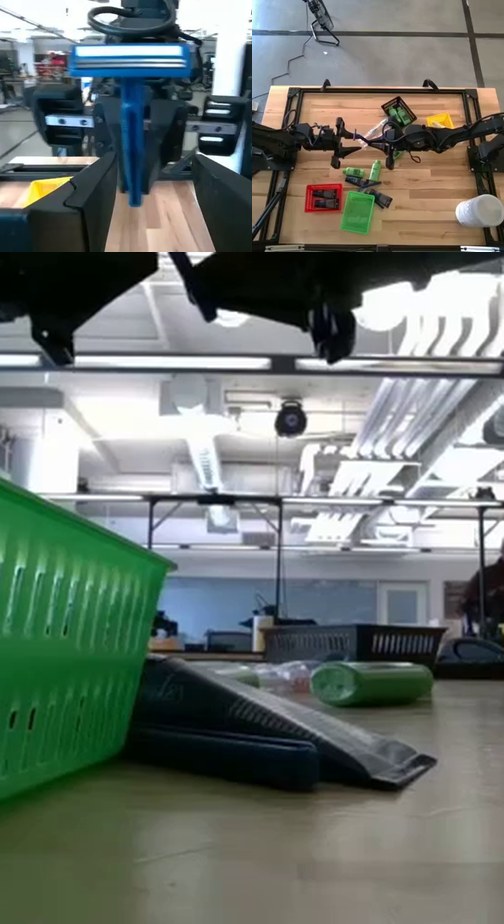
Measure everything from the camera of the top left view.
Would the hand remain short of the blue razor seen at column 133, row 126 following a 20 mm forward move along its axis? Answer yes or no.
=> no
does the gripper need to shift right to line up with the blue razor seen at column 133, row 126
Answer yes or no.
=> no
